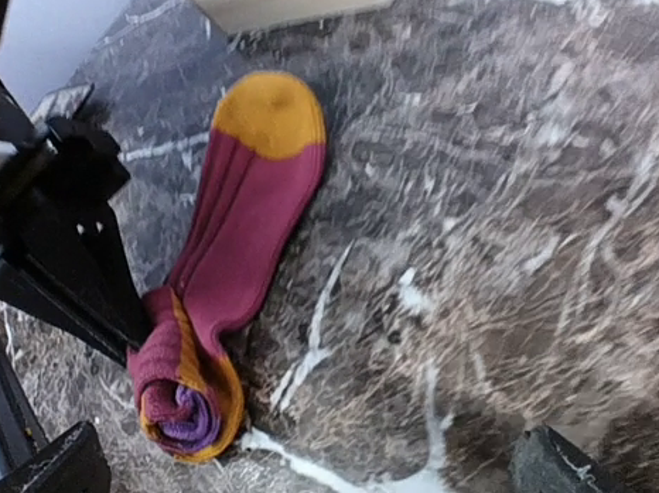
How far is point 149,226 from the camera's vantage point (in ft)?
0.946

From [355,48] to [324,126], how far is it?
0.056 m

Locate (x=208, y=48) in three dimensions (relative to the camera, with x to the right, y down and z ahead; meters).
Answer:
(-0.100, -0.163, 0.369)

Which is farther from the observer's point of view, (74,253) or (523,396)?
(74,253)

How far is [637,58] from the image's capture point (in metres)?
0.156

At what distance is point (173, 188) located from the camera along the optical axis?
292 millimetres

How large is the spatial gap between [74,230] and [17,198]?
0.094ft

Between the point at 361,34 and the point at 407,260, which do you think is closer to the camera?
the point at 407,260

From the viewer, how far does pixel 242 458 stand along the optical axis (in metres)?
0.176

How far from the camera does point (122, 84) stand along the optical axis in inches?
18.04

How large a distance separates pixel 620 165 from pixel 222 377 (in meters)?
0.166

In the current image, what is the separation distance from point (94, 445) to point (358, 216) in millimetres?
138

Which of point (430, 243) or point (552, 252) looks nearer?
point (552, 252)

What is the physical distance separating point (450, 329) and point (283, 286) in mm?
78

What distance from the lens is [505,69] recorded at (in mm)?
191

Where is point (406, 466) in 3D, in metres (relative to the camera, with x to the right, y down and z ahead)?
(0.025, 0.070, 0.142)

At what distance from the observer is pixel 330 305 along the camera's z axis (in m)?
0.187

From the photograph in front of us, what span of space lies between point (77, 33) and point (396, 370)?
756 millimetres

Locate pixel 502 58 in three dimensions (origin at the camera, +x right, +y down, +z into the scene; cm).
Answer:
(7.8, -8.2, 19.5)

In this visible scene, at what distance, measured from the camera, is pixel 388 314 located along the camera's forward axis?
0.172 m

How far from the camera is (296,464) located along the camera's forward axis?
163 mm

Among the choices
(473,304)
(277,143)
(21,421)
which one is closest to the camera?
(473,304)

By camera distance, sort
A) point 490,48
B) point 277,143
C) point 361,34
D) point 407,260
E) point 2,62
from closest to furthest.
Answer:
point 407,260
point 490,48
point 277,143
point 361,34
point 2,62
